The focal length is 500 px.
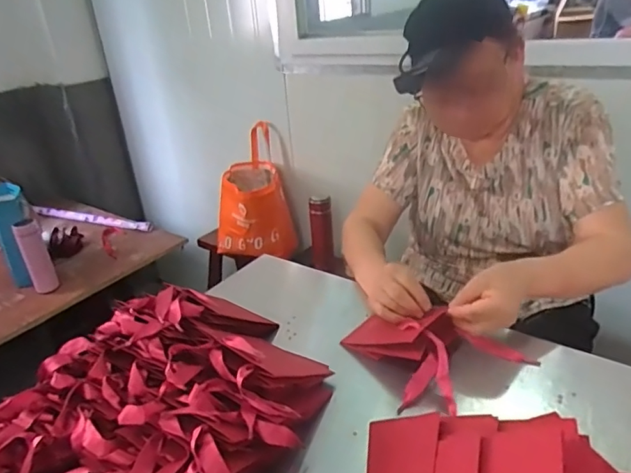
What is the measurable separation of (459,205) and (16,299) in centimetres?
127.2

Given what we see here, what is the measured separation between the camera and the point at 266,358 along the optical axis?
62.8 cm

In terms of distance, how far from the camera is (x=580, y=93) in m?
0.90

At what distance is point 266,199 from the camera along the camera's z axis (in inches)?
59.61

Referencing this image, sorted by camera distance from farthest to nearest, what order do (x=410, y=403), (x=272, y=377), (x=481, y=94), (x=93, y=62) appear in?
1. (x=93, y=62)
2. (x=481, y=94)
3. (x=410, y=403)
4. (x=272, y=377)

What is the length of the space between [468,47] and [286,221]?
892mm

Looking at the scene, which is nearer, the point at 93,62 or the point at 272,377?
the point at 272,377

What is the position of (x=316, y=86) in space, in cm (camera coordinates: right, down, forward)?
(0.3, -46.1, 154.1)

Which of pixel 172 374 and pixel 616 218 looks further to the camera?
pixel 616 218

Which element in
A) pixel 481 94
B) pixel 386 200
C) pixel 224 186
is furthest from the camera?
pixel 224 186

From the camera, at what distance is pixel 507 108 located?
2.851 feet

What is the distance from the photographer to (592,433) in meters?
0.59

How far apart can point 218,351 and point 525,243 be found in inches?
24.87

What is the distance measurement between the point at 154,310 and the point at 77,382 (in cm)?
13.2

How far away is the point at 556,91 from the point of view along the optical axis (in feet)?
3.01

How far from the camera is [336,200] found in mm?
1608

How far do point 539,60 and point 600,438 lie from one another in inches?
32.76

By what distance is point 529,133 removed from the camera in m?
0.94

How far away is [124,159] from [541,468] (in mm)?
2457

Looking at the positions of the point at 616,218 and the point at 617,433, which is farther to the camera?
the point at 616,218

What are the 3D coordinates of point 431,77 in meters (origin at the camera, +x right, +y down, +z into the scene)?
(0.183, -0.252, 0.797)

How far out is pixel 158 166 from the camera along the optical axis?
214.0 centimetres

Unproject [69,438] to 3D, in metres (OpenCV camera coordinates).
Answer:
(-0.279, 0.229, 0.558)
